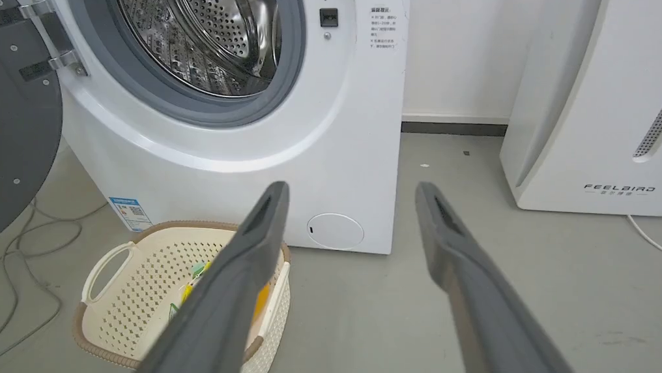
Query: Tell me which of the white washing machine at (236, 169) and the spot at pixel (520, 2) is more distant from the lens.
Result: The spot at pixel (520, 2)
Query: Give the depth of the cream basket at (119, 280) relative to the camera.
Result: 55.4 centimeters
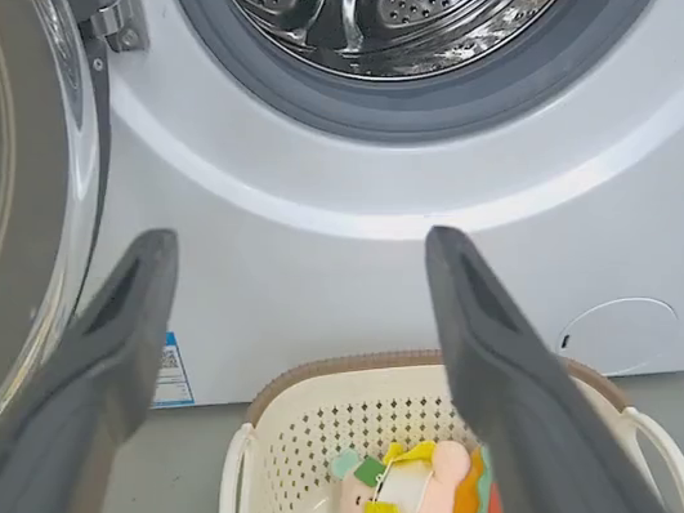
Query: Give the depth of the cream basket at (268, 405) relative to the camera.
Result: 50.6 centimeters
